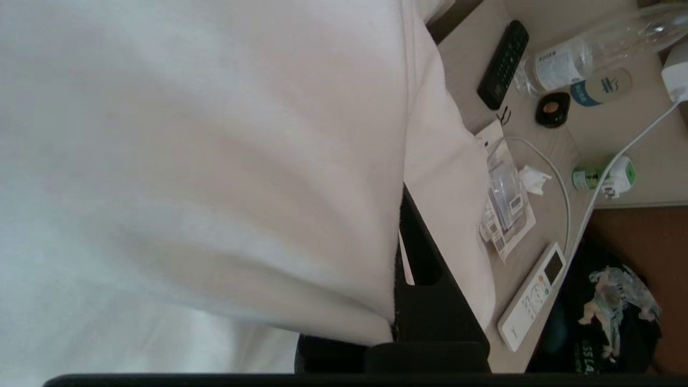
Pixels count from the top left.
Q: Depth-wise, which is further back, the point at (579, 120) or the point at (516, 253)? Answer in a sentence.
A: Checking the point at (579, 120) against the point at (516, 253), the farther from the camera turns out to be the point at (579, 120).
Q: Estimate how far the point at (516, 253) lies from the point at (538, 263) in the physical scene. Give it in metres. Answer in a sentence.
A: A straight line from the point at (538, 263) to the point at (516, 253) would be 0.050 m long.
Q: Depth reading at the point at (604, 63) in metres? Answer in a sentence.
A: The estimated depth of the point at (604, 63) from the camera is 0.495 m.
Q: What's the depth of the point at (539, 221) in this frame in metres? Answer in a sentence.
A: The distance between the camera and the point at (539, 221) comes out to 0.577 m.
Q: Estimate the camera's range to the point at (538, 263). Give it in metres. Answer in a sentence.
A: As far as I can tell, the point at (538, 263) is 0.547 m from the camera.
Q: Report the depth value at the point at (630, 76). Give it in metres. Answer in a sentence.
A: The point at (630, 76) appears at a camera distance of 0.537 m.
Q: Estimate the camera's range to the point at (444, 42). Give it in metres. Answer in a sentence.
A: The point at (444, 42) is at a depth of 0.487 m.
